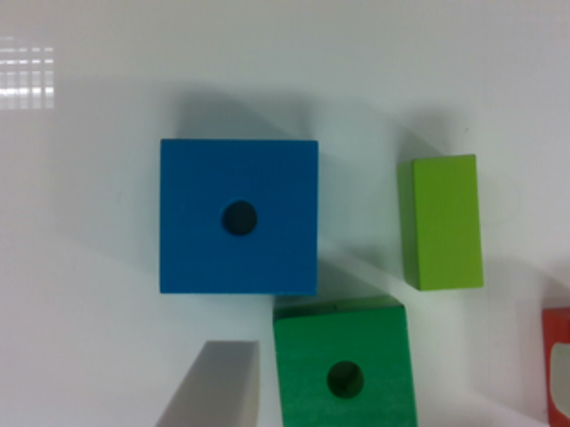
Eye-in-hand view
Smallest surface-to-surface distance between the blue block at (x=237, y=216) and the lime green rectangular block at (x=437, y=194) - 4.0 cm
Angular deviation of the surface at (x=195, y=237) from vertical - 89 degrees
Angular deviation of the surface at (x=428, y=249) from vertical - 89 degrees
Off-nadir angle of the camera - 2 degrees
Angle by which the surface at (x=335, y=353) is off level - 3 degrees
